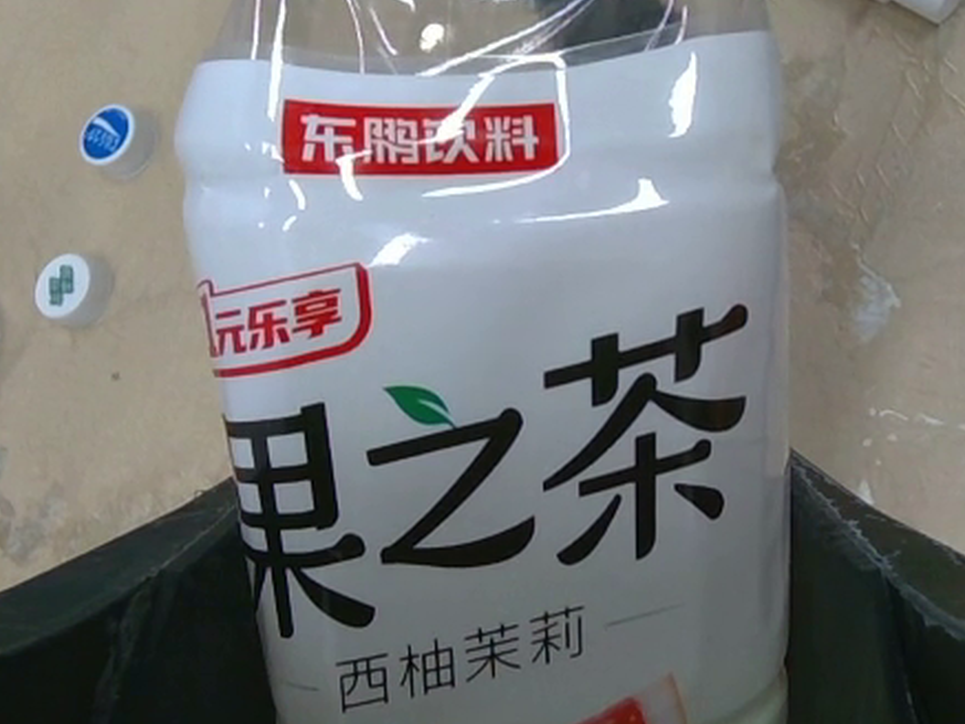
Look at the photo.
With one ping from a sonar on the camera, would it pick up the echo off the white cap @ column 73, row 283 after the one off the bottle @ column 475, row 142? yes
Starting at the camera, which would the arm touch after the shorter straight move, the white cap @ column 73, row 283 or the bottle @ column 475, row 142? the bottle
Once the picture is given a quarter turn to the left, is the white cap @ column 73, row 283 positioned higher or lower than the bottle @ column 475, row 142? lower
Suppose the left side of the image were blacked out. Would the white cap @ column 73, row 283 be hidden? yes
